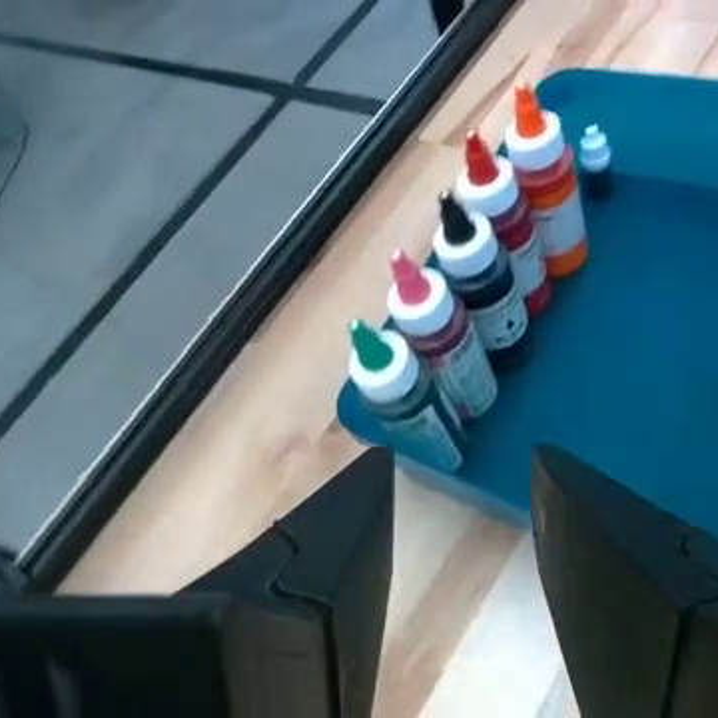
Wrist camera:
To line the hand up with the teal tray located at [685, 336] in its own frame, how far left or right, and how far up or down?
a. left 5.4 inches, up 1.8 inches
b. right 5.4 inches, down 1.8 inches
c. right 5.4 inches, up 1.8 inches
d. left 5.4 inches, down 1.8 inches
b
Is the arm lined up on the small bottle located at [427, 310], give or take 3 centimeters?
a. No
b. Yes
b
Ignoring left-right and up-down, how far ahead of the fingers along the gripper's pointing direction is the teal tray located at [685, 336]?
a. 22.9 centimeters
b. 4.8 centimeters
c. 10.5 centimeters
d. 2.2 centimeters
a
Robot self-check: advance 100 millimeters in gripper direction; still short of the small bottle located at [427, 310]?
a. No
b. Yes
b
